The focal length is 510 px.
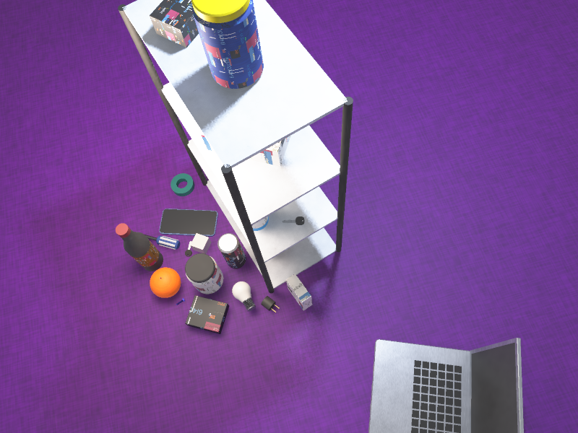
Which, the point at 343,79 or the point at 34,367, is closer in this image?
the point at 34,367

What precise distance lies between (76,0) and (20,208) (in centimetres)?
81.6

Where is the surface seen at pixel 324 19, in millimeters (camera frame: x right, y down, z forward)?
(119, -657, 1702)

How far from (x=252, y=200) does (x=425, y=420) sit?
672 mm

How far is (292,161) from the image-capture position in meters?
0.984

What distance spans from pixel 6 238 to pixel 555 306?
1.493m

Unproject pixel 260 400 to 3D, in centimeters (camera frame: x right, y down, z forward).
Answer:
(-6.9, 44.7, 123.3)

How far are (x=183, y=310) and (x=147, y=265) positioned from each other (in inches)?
6.02

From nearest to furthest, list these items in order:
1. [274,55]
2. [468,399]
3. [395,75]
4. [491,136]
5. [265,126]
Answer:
[265,126], [274,55], [468,399], [491,136], [395,75]

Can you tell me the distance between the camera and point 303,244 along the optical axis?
1380 mm

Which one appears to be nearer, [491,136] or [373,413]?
[373,413]

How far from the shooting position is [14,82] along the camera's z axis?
168.3 centimetres

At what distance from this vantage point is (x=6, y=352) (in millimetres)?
1323

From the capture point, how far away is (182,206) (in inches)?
57.44

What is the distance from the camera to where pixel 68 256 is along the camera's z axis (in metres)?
1.420

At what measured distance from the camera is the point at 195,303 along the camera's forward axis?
4.302 ft

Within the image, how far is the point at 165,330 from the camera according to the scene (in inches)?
51.91
